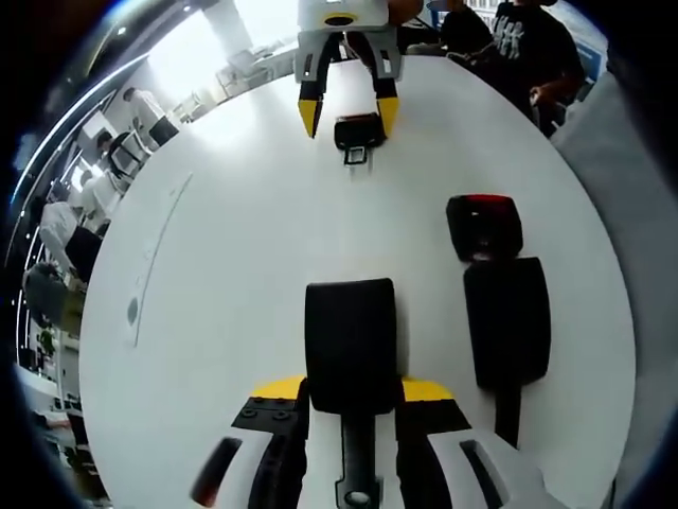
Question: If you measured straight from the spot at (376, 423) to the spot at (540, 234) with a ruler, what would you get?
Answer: 8 in.

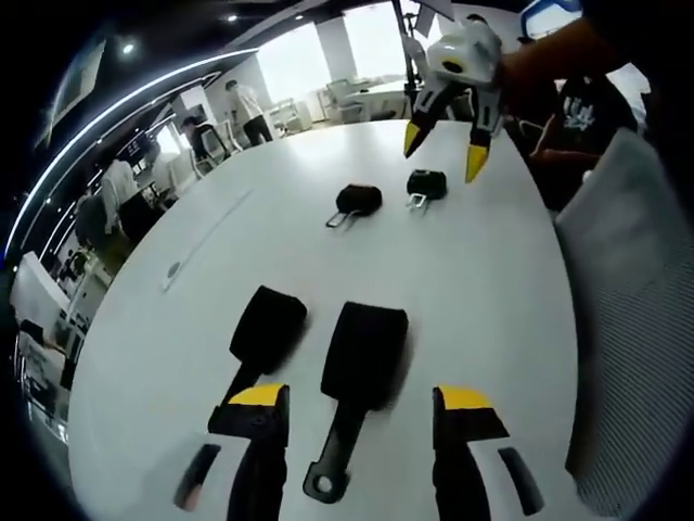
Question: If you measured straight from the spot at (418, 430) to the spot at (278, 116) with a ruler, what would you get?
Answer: 202 in.

